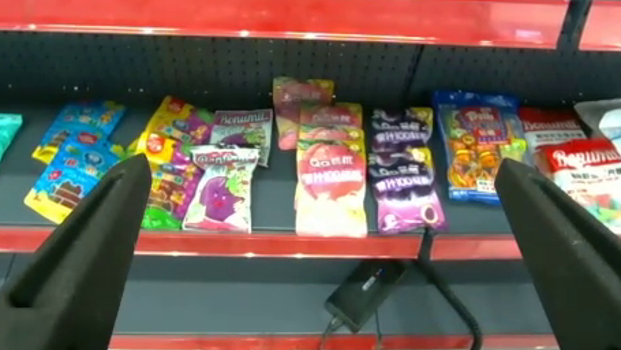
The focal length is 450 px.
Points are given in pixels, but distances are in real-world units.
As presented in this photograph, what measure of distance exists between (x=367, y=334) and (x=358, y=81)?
56.1cm

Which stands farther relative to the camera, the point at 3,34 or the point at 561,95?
the point at 561,95

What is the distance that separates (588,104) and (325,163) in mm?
550

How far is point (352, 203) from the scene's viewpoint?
0.71 m

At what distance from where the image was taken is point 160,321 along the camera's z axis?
96.5 cm

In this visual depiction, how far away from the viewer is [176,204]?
694 mm

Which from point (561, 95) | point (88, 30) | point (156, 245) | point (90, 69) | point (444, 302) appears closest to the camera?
point (88, 30)

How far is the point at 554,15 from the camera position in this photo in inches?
15.09

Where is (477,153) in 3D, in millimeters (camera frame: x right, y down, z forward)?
(280, -34, 765)

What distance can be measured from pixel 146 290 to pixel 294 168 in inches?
19.91

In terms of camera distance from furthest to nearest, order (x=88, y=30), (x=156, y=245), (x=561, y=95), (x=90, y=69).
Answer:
(x=561, y=95) > (x=90, y=69) > (x=156, y=245) > (x=88, y=30)

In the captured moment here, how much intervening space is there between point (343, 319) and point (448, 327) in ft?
0.83

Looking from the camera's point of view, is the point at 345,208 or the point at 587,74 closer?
the point at 345,208

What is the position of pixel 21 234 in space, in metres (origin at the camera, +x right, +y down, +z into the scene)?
(-0.469, 0.097, 0.696)

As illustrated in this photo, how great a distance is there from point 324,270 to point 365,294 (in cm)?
11.8

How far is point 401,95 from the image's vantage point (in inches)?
33.37

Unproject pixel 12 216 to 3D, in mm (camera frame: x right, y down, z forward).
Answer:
(-485, 68, 701)

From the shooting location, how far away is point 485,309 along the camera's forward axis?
3.456 ft

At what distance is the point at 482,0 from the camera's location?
14.71 inches

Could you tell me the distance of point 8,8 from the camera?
14.12 inches

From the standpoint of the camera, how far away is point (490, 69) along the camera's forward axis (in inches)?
32.54

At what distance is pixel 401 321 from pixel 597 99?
0.61 metres
